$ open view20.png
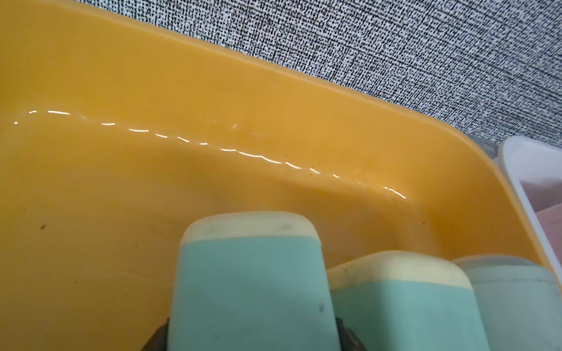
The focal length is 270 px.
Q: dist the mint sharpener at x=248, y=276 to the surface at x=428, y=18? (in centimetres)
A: 33.5
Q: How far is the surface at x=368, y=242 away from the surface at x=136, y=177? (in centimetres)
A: 17.6
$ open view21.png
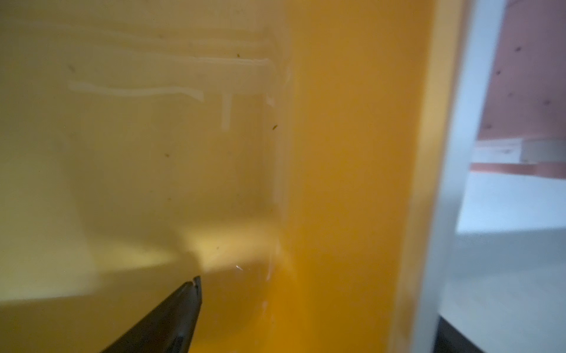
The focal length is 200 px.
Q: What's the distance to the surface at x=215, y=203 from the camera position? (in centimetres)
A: 9.6
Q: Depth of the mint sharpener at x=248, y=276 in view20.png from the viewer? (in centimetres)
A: 7.8
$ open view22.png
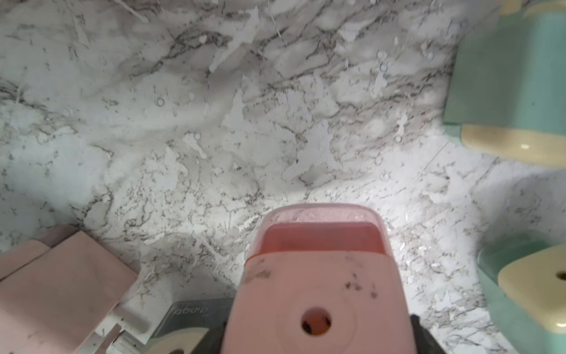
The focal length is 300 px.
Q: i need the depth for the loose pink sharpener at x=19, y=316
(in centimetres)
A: 16.0
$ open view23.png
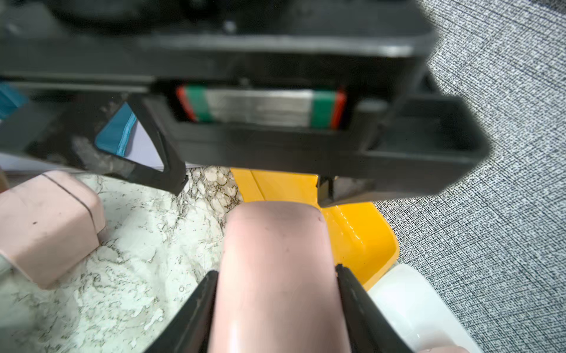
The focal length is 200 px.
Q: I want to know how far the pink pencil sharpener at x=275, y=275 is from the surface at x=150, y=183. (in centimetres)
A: 7.3
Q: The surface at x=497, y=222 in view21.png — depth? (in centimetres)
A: 15.9
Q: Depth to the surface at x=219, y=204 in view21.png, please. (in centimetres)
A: 9.7
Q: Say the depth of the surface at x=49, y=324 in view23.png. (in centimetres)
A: 17.6
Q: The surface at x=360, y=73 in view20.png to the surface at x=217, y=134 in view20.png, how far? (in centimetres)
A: 22.1
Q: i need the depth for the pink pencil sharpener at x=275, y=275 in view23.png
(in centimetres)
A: 7.6
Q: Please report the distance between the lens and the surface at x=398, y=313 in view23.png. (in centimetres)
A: 33.9
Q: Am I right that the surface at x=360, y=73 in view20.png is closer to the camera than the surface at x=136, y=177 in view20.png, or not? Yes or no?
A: no
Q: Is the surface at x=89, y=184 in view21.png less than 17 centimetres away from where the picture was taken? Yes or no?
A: yes
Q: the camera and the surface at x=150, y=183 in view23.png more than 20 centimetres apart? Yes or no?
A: no
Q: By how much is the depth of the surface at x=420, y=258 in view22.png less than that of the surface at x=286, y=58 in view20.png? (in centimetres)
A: 9.9
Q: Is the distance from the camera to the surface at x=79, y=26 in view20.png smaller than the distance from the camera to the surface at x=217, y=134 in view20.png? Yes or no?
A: yes
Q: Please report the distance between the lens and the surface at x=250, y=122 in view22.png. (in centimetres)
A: 20.5
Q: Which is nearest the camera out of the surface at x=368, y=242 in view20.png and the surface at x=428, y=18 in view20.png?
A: surface at x=368, y=242 in view20.png
